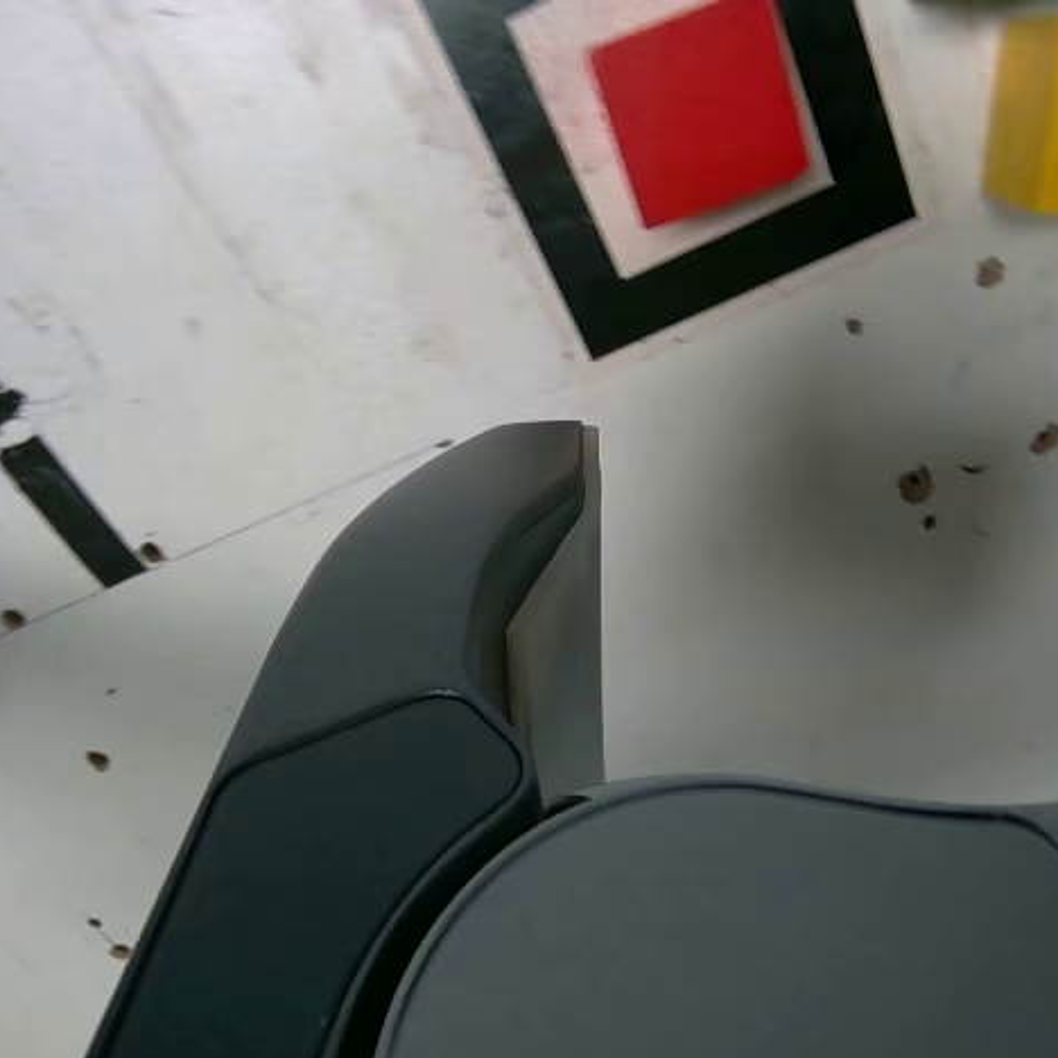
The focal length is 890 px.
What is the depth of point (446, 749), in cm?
7.2
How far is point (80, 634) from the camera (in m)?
0.325
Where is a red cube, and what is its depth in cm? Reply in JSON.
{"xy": [697, 91], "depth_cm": 20.8}
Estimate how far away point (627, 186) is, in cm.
23.8
